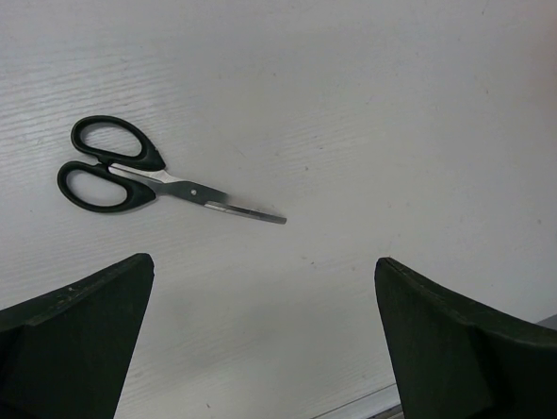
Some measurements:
Between the spot at (20, 265) and the spot at (473, 108), the more distant from the lens is the spot at (473, 108).
The 3D distance between the spot at (473, 108) and the spot at (180, 281) comes to 28.5cm.
The straight-line distance between the spot at (190, 360) and the spot at (158, 326) is 3.4cm.
Seen from the camera, the spot at (158, 326) lies at a depth of 25.8cm.
The spot at (360, 102) is at a depth of 29.6cm.
The photo places the spot at (180, 281) at a depth of 26.2cm.
